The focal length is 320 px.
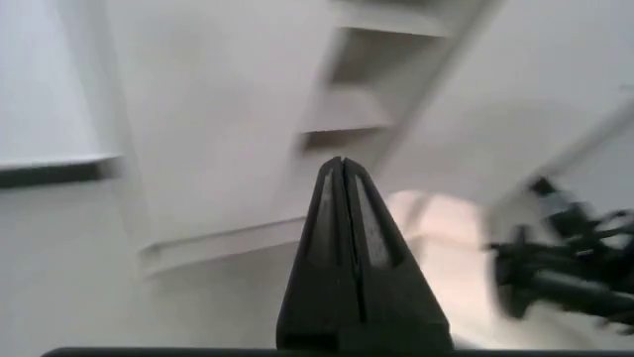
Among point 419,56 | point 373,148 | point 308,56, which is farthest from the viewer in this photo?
point 373,148

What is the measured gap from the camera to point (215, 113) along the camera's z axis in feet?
1.327

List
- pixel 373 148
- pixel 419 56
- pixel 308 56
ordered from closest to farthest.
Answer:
pixel 308 56 → pixel 419 56 → pixel 373 148

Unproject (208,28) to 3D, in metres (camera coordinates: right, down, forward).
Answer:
(-0.108, -0.158, 0.328)

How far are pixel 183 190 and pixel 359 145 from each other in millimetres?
314

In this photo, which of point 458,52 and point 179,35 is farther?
point 458,52

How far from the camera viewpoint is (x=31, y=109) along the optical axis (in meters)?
0.559

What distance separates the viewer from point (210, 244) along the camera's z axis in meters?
0.602

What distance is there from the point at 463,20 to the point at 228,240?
548mm

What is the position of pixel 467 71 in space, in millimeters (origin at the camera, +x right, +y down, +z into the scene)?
(257, -187, 540)

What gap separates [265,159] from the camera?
505mm

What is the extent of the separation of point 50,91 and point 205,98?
14.41 inches

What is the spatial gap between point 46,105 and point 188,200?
333mm

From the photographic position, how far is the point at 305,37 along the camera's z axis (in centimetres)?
38.8

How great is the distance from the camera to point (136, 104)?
34.9 cm

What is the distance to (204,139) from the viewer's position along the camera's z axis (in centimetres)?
42.3

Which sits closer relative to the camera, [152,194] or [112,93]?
[112,93]

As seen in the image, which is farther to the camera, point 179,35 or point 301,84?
point 301,84

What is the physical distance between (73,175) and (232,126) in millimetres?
458

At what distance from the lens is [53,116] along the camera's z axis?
0.583 metres

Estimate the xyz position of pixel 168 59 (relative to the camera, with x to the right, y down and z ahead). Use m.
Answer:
(-0.150, -0.127, 0.332)

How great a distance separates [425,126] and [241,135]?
357mm

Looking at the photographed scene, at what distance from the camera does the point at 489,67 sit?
0.531m
